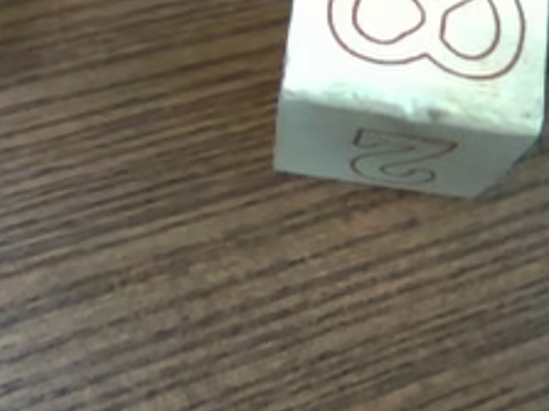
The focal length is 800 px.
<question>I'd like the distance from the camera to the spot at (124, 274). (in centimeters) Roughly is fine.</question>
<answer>12cm</answer>
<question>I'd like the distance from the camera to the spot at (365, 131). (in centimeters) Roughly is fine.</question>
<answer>10cm</answer>
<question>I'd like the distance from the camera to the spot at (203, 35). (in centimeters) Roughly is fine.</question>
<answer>13cm</answer>
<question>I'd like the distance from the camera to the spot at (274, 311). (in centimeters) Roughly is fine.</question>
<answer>12cm</answer>
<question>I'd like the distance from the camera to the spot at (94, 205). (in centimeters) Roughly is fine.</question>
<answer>12cm</answer>
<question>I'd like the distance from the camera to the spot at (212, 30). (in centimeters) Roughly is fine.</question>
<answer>13cm</answer>
